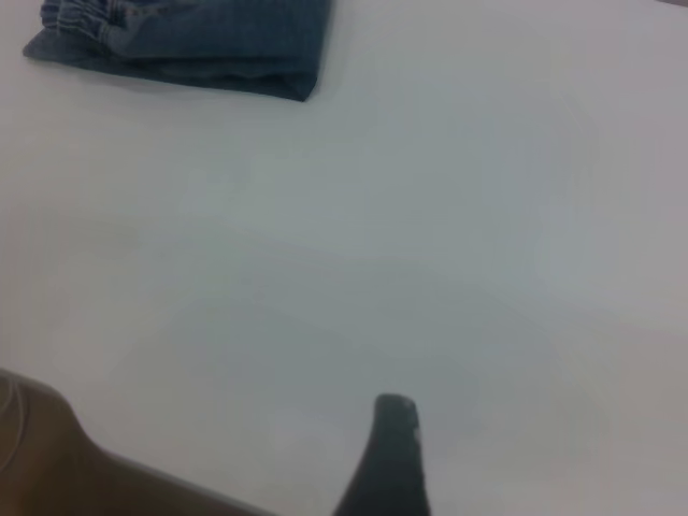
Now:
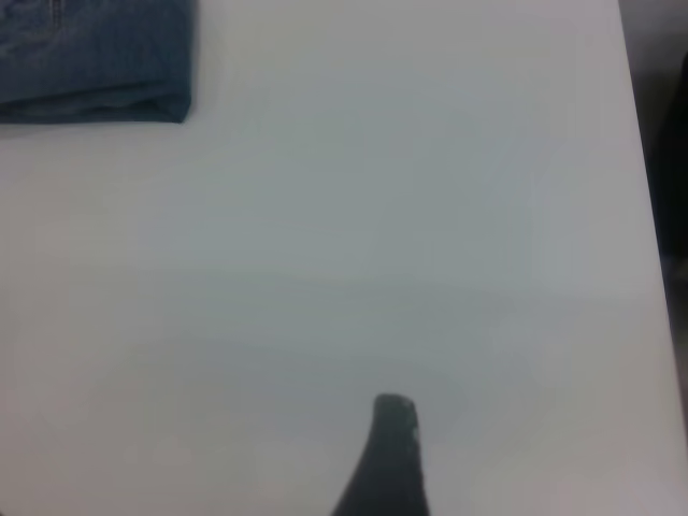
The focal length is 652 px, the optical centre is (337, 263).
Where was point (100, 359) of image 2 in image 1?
[195, 310]
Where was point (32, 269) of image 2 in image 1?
[147, 216]
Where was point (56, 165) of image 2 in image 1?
[183, 123]
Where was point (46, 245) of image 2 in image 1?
[163, 196]
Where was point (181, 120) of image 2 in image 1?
[303, 100]
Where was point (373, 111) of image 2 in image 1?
[494, 116]
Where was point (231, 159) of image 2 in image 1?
[346, 143]
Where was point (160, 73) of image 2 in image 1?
[293, 51]
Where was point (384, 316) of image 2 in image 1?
[471, 320]
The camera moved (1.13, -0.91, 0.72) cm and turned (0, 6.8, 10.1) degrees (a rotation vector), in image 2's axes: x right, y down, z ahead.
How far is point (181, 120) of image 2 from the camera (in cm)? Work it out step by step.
Same point in image 1: (303, 100)
Lens distortion: small
Without the rotation = (303, 100) rotated by (0, -6.8, -10.1) degrees = (196, 113)
Parallax in x = 196 - 181 = 15 px
Pixels from centre = 196 - 337 = -141 px
Depth = (focal length * move right - pixels from centre * move ahead) / parallax = (652 * 1.13 - (-141) * 0.72) / 15 = (736.76 - (-101.52)) / 15 = 838.28 / 15 = 55.9 cm
